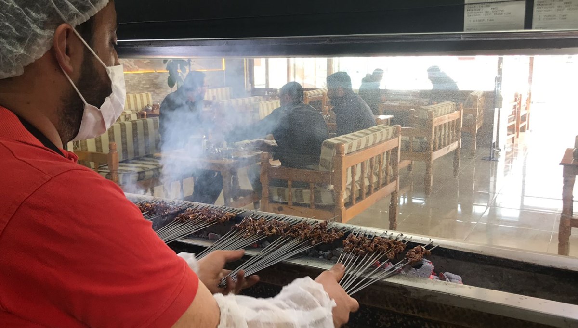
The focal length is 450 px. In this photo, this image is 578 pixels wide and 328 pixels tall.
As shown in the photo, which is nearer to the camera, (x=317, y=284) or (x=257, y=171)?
(x=317, y=284)

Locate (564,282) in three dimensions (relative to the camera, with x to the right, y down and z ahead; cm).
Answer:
(115, 49, 189)

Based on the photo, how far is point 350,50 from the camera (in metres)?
2.04

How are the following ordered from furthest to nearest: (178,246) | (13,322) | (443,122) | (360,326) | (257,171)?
1. (257,171)
2. (443,122)
3. (178,246)
4. (360,326)
5. (13,322)

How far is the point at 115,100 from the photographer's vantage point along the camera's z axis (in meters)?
1.44

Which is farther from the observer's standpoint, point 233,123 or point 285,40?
point 233,123

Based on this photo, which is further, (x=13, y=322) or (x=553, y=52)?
(x=553, y=52)

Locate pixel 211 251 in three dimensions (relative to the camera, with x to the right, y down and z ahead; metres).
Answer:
(-0.36, 0.41, 2.10)

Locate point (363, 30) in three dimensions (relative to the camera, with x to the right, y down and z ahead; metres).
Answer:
(0.31, -0.55, 1.86)

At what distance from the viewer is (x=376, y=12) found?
1.82 metres

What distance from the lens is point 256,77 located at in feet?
11.5

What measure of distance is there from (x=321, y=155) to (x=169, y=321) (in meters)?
2.40

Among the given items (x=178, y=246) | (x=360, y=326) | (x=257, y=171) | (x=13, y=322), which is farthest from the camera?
(x=257, y=171)

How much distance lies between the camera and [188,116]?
14.8 feet

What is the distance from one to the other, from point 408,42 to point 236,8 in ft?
2.57

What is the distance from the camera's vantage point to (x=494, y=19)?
65.2 inches

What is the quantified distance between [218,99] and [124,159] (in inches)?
69.4

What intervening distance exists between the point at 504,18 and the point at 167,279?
145cm

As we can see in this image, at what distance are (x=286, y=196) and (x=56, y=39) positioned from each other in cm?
253

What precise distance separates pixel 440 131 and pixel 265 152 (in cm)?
139

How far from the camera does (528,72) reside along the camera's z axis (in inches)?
105

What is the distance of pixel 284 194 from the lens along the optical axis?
3.58 m

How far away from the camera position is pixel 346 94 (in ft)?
10.5
